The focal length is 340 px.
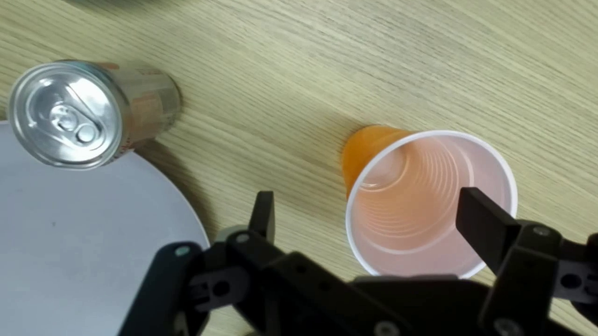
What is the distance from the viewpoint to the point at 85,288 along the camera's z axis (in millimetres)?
306

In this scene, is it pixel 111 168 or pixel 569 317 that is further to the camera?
pixel 569 317

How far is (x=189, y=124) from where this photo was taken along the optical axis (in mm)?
277

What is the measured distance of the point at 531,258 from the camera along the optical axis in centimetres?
9.2

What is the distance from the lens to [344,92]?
0.915 feet

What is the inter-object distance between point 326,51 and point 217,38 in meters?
0.09

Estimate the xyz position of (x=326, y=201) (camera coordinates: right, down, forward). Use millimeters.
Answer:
(22, 34, 304)

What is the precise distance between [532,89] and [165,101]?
29.5 centimetres

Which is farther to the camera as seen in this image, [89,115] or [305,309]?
[89,115]

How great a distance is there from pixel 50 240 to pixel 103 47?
16.9 centimetres

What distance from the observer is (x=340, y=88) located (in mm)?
278

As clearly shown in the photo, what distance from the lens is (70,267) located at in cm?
29.9

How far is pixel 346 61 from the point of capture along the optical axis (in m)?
0.27

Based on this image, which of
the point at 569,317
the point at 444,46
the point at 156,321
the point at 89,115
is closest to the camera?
the point at 156,321

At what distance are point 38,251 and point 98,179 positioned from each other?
8.8cm

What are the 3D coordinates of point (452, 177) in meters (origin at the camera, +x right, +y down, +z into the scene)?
(0.102, 0.009, 0.231)

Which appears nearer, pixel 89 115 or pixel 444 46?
pixel 89 115

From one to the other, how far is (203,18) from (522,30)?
9.94 inches

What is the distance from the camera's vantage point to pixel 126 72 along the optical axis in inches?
7.65

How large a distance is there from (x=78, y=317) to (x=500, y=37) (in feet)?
1.45

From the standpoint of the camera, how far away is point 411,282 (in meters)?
0.09

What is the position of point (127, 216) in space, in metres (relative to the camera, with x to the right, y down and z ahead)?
(-0.148, 0.044, 0.289)

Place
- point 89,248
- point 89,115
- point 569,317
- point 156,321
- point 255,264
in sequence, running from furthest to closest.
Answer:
point 569,317 → point 89,248 → point 89,115 → point 255,264 → point 156,321
